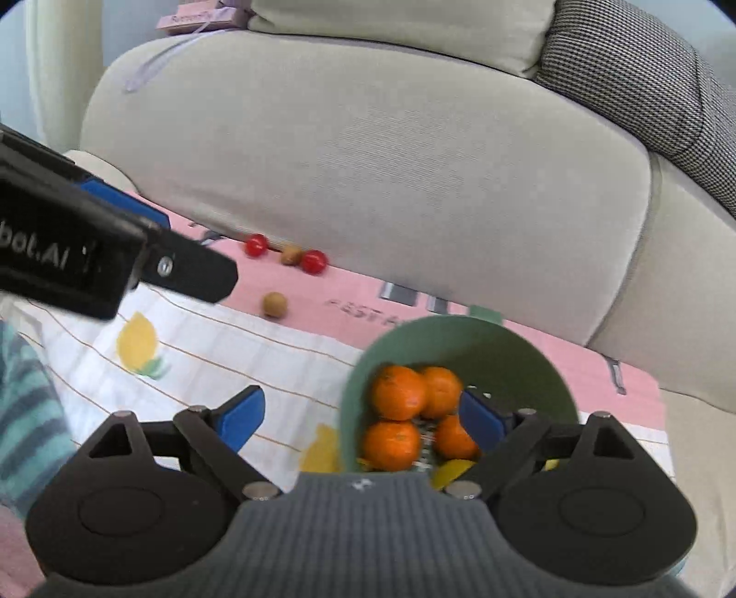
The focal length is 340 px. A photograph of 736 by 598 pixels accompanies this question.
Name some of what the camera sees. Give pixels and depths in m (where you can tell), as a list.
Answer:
- striped sleeve (28, 405)
- green bowl (460, 341): 0.303 m

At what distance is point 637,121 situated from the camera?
297 mm

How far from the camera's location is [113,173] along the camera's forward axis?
458mm

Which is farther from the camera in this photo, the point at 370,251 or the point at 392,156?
the point at 370,251

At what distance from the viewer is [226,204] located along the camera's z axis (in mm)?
442

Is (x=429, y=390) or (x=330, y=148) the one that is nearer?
(x=429, y=390)

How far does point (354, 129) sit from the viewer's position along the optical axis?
1.202 ft

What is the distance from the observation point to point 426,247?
16.15 inches

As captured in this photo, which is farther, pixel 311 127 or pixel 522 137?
pixel 311 127

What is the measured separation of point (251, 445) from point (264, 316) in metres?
0.146

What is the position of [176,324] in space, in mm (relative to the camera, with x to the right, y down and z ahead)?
(-210, 14, 341)

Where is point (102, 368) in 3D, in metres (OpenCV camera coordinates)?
(-0.276, 0.060, 0.281)

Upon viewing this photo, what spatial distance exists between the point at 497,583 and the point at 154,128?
0.609 metres

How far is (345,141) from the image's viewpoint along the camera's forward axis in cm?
37.4

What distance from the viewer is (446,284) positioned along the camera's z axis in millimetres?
426

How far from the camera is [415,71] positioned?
0.333 m

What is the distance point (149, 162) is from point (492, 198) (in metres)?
0.514

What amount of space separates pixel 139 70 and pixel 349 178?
0.432 metres
